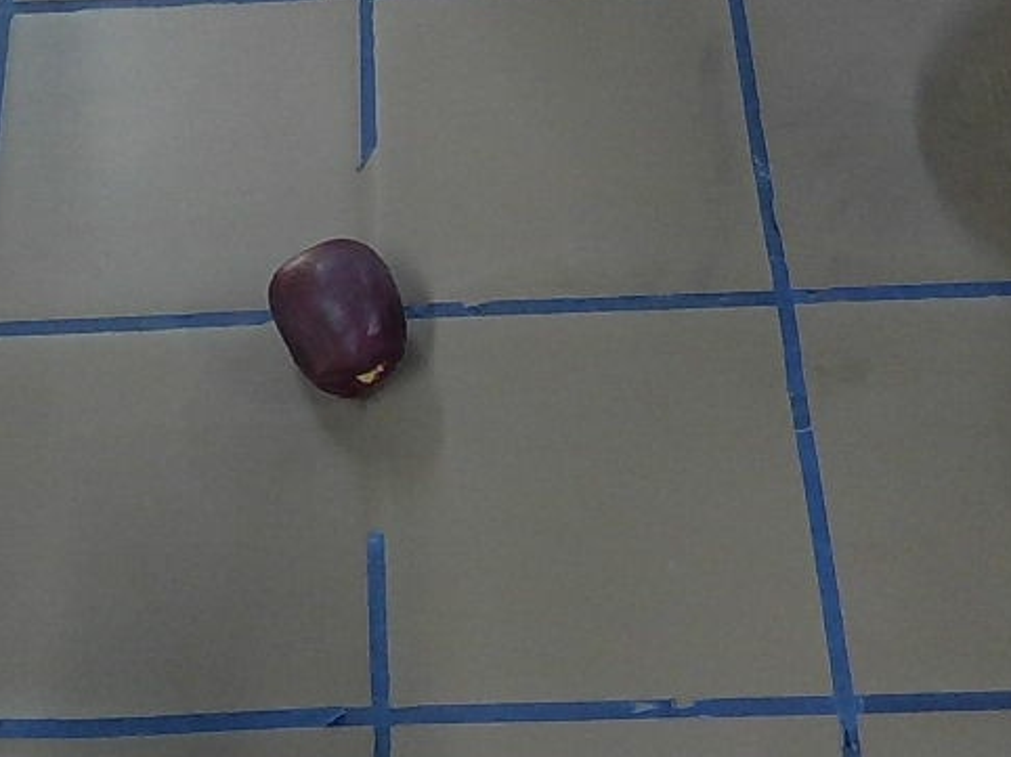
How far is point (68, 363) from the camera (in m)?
0.881
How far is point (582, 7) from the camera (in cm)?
96.4
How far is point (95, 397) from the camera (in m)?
0.869
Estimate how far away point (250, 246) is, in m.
0.907
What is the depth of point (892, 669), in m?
0.780
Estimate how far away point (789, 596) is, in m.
0.802
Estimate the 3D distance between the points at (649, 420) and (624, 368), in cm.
3.6
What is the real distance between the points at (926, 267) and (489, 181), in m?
0.265
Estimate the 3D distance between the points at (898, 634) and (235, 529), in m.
0.367
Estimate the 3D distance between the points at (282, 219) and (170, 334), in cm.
10.2
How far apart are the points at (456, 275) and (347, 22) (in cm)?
20.3
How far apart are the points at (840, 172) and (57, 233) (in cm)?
48.8
